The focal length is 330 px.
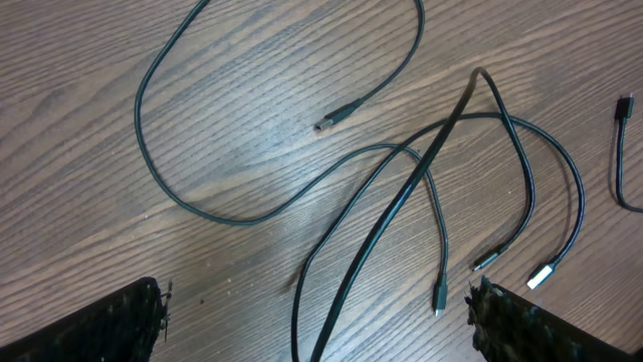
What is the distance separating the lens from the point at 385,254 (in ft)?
1.01

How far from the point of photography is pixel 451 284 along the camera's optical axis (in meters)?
0.32

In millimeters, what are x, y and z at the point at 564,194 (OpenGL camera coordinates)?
(255, -14, -342)

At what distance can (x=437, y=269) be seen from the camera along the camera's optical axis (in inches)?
12.45

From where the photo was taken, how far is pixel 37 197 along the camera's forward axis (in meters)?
0.26

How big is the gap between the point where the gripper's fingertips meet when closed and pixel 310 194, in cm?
20.2

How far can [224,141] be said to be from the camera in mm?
283

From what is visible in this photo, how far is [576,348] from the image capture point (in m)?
0.06

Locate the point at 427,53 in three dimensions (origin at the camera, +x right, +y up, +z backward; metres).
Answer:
(0.102, 0.125, -0.318)

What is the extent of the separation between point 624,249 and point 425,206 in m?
0.24

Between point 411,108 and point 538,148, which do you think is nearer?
point 411,108

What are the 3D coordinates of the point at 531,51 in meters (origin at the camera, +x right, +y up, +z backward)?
(0.219, 0.136, -0.339)

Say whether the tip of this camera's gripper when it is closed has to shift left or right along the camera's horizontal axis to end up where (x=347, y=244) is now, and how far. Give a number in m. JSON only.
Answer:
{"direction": "right", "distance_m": 0.023}

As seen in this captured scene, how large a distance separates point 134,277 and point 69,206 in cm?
7.6

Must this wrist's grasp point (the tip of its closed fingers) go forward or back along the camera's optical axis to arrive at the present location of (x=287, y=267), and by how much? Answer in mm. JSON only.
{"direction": "forward", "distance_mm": 195}

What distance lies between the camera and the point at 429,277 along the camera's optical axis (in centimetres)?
31.5

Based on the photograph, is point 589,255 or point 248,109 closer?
point 248,109

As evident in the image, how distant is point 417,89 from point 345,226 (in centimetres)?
14.9

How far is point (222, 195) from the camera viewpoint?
0.925ft

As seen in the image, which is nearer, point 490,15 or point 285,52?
point 285,52

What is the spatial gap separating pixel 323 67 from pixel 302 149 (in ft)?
0.26

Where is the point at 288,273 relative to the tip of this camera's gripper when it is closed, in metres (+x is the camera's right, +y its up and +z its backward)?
(-0.029, -0.048, -0.195)

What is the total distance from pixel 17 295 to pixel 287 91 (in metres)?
0.27

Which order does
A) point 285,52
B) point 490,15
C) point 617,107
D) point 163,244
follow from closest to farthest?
point 163,244 → point 285,52 → point 490,15 → point 617,107

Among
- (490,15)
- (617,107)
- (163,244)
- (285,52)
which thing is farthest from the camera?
(617,107)

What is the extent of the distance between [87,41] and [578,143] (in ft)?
1.57

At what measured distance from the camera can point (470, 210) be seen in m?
0.32
